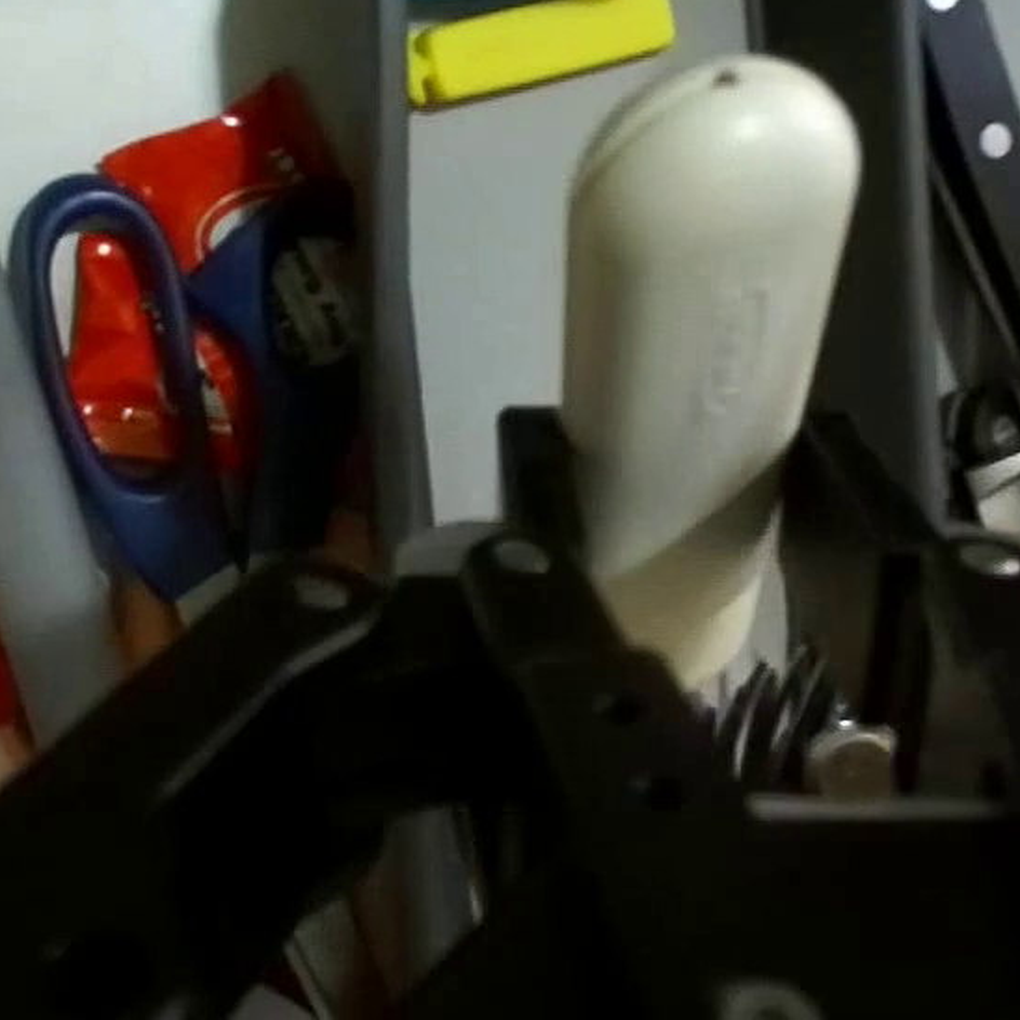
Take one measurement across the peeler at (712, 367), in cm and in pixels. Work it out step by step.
Real size ≈ 2.9 cm
Edge pixels: (565, 334), (808, 390)
Size in the image = √((808 − 565)² + (390 − 334)²) = 249 px
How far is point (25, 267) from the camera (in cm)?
24.9
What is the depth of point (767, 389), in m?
0.153
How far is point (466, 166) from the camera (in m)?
0.271
